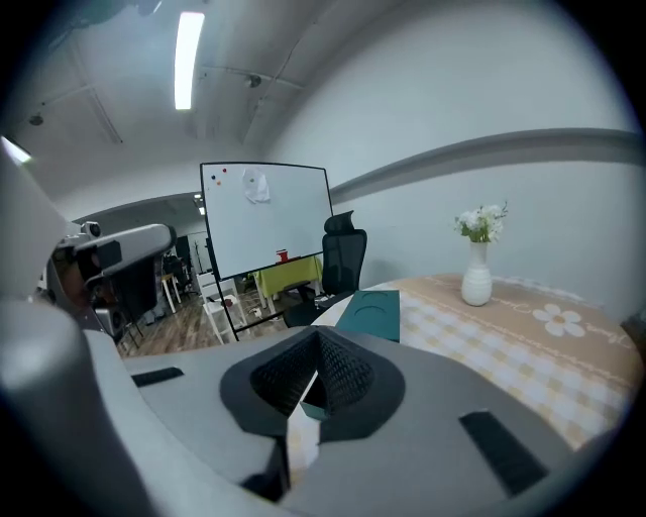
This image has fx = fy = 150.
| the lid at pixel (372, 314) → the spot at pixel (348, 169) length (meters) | 1.38 |
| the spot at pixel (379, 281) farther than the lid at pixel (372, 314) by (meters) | 1.19 |
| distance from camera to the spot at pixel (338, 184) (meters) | 1.48 |
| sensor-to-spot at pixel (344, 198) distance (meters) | 1.64 |
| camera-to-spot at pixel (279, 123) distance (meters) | 2.04 |
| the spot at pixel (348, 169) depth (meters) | 1.34 |
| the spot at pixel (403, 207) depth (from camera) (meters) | 1.17 |
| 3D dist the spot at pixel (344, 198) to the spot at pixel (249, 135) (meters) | 2.39 |
